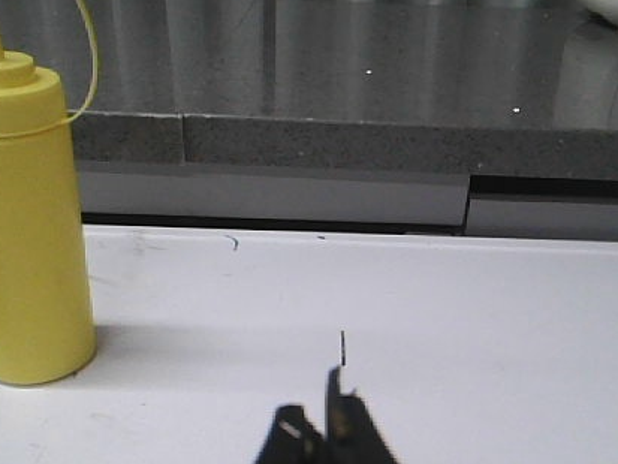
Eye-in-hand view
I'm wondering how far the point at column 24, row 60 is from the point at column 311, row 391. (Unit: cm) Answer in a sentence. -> The vector from the point at column 311, row 391 to the point at column 24, row 60 has a length of 22.7 cm.
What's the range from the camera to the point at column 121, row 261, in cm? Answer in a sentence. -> The point at column 121, row 261 appears at a camera distance of 54.5 cm.
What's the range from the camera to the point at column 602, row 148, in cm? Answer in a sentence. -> The point at column 602, row 148 lies at roughly 55.8 cm from the camera.
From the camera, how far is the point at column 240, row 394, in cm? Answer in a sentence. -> By my estimate, the point at column 240, row 394 is 40.9 cm from the camera.
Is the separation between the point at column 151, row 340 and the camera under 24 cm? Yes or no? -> No
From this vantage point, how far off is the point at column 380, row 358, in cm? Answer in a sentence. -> Seen from the camera, the point at column 380, row 358 lies at a depth of 44.4 cm.
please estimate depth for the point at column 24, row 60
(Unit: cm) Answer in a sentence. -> The depth of the point at column 24, row 60 is 35.8 cm.
